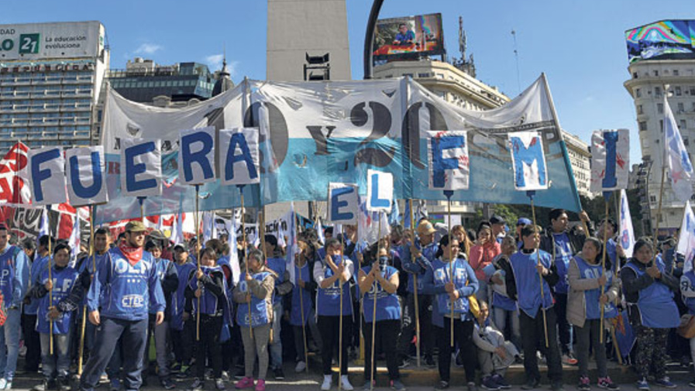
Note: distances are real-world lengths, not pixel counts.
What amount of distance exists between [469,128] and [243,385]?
517 cm

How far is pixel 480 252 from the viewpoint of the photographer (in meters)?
7.96

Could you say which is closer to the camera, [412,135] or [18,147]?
[412,135]

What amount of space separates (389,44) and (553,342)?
6700 centimetres

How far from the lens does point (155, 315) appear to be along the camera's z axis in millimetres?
6697

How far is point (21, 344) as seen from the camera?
868cm

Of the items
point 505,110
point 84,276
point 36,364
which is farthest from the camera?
point 505,110

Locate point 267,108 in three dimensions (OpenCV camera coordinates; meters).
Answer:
(-1.33, -1.45, 9.35)

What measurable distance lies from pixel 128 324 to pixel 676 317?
6.34 metres

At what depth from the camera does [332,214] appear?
7285 millimetres

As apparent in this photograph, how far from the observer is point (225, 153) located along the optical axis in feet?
24.0

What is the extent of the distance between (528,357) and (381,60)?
220 ft

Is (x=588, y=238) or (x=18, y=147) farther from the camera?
(x=18, y=147)

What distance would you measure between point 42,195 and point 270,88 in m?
3.94

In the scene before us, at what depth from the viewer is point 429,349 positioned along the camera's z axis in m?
7.69

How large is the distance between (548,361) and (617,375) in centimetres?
109

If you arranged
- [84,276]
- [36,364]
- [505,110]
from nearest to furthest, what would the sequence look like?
[84,276], [36,364], [505,110]

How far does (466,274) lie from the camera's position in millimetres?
6748

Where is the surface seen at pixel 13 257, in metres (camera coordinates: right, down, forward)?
(-4.20, 0.78, 7.02)

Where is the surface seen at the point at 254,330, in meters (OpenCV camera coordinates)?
(-1.14, 1.65, 6.86)

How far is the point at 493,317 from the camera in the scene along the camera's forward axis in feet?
25.0

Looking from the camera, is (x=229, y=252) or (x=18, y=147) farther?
(x=18, y=147)

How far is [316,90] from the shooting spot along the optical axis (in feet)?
31.2
